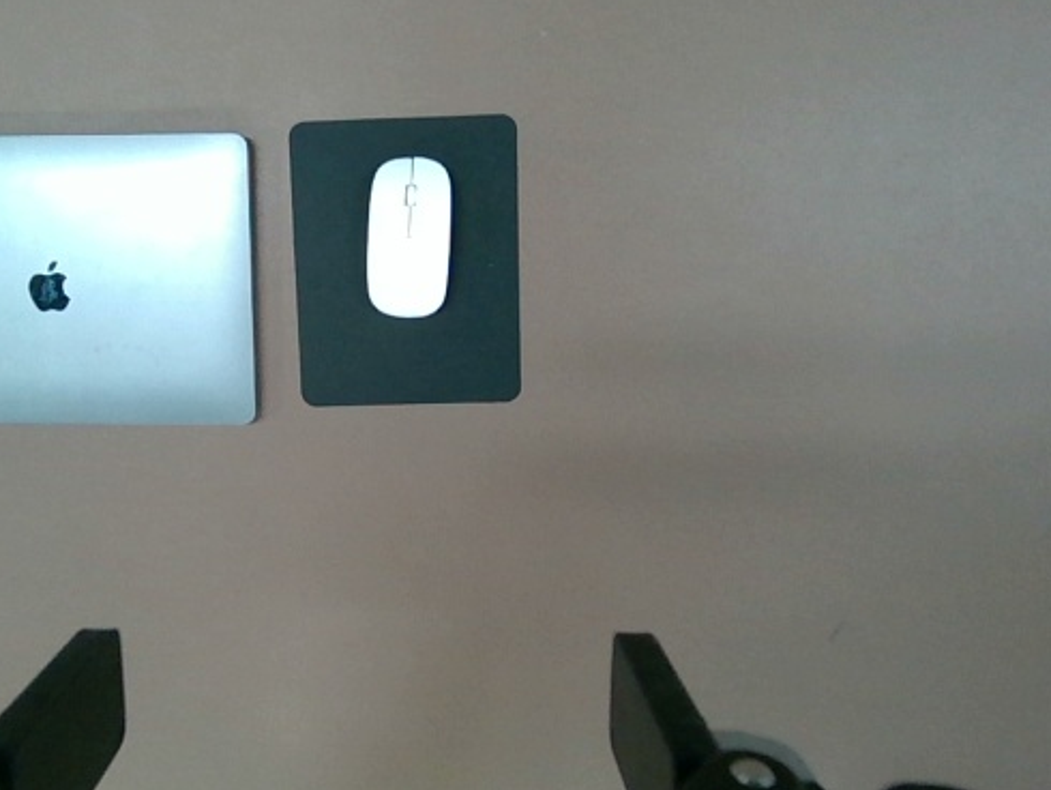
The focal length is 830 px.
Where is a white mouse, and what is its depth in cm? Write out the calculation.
Pixel: (408, 196)
Edges: (405, 317), (412, 158)
Span in the image = √((412 − 405)² + (317 − 158)²) = 159 px
Actual span ≈ 11.3 cm
Depth = focal length × actual span ÷ span in the image = 830 × 11.3 ÷ 159 = 59.0 cm
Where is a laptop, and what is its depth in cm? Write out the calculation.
Pixel: (41, 278)
Edges: (43, 135), (47, 421)
Span in the image = √((47 − 43)² + (421 − 135)²) = 286 px
Actual span ≈ 21.1 cm
Depth = focal length × actual span ÷ span in the image = 830 × 21.1 ÷ 286 = 61.2 cm
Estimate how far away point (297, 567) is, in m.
0.65
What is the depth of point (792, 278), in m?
0.61
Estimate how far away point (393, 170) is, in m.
0.59
